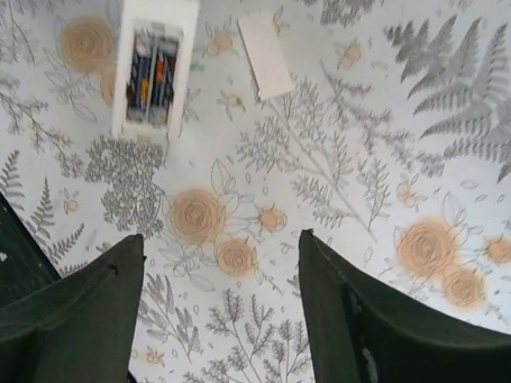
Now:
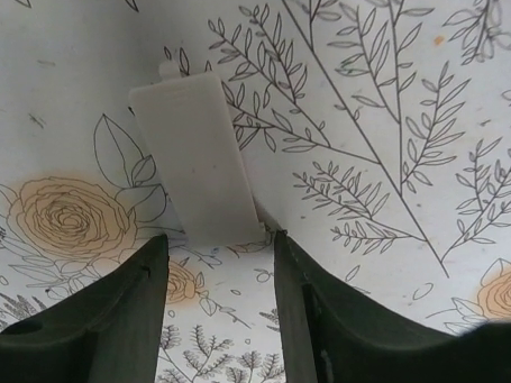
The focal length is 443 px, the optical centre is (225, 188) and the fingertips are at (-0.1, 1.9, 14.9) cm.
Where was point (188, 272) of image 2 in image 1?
[248, 247]
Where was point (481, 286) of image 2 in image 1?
[396, 248]
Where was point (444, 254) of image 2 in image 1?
[369, 225]
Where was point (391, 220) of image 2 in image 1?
[337, 205]
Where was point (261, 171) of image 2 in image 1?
[277, 182]
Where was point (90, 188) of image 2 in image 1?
[207, 195]
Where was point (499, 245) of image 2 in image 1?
[391, 217]
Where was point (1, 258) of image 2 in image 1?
[156, 245]
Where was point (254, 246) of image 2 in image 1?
[279, 226]
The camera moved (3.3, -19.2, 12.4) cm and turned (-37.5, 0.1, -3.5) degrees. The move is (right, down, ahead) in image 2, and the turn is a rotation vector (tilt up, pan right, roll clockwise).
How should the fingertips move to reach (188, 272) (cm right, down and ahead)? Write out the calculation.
Match in image 1: (248, 247)
Lens distortion: small
With the camera's turn undone = (248, 247) rotated by (37.5, -0.1, 3.5) degrees = (256, -65)
Parallax in y = -65 - 272 = -337 px
Pixels from centre = -65 - 188 = -253 px
Depth = (focal length * move down - pixels from centre * move ahead) / parallax = (443 * (-19.2) - (-253) * 12.4) / (-337) = (-8505.6 - (-3137.2)) / (-337) = -5368.4 / (-337) = 15.9 cm
Right of the camera = (x - centre x) * depth / focal length = (188 - 225) * 15.9 / 443 = -1.3 cm
Down from the camera = (y - centre y) * depth / focal length = (272 - 188) * 15.9 / 443 = 3.0 cm
Offset = (right, down, depth) - fingertips = (-1.3, 3.0, 15.9) - (-0.1, 1.9, 14.9) = (-1.2, 1.1, 1.0) cm
Between the fingers? maybe
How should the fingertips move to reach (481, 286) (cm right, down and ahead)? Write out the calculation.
Match in image 1: (396, 248)
Lens distortion: small
With the camera's turn undone = (396, 248) rotated by (37.5, -0.1, 3.5) degrees = (423, -52)
Parallax in y = -52 - 286 = -338 px
Pixels from centre = -52 - 188 = -240 px
Depth = (focal length * move down - pixels from centre * move ahead) / parallax = (443 * (-19.2) - (-240) * 12.4) / (-338) = (-8505.6 - (-2976)) / (-338) = -5529.6 / (-338) = 16.4 cm
Right of the camera = (x - centre x) * depth / focal length = (481 - 225) * 16.4 / 443 = 9.5 cm
Down from the camera = (y - centre y) * depth / focal length = (286 - 188) * 16.4 / 443 = 3.6 cm
Offset = (right, down, depth) - fingertips = (9.5, 3.6, 16.4) - (-0.1, 1.9, 14.9) = (9.6, 1.7, 1.5) cm
Between the fingers? no
